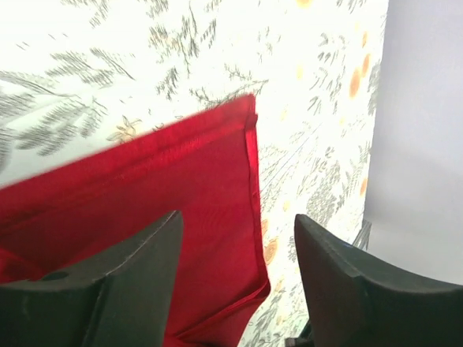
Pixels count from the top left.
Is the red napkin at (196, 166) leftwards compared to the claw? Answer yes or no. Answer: Yes
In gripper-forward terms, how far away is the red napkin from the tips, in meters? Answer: 0.047
